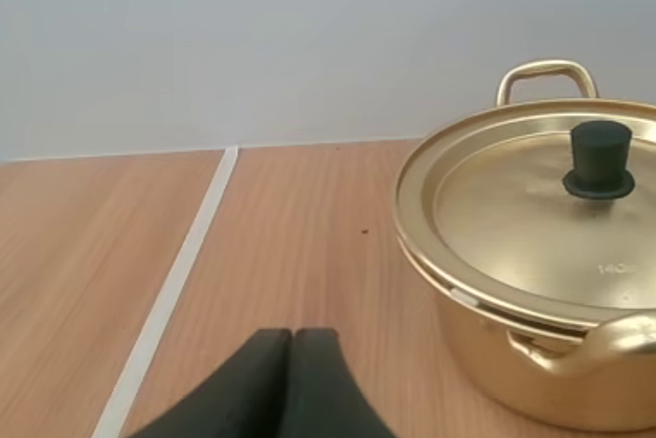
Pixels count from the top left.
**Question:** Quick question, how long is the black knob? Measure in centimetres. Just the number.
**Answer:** 3.1

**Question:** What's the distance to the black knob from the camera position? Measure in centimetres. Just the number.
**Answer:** 25.8

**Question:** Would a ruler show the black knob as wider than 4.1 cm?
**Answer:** no

